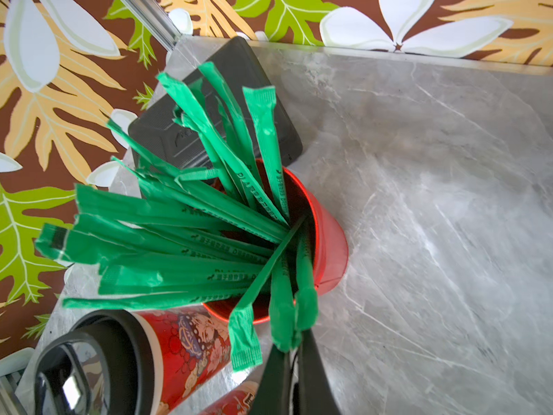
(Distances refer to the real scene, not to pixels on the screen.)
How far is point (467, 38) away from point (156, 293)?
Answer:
approximately 403 millimeters
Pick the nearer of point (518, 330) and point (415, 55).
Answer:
point (518, 330)
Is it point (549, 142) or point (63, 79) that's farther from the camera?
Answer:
point (63, 79)
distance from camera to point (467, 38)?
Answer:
approximately 269 millimeters
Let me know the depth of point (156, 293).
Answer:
approximately 138 millimeters
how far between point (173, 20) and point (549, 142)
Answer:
approximately 636 millimeters
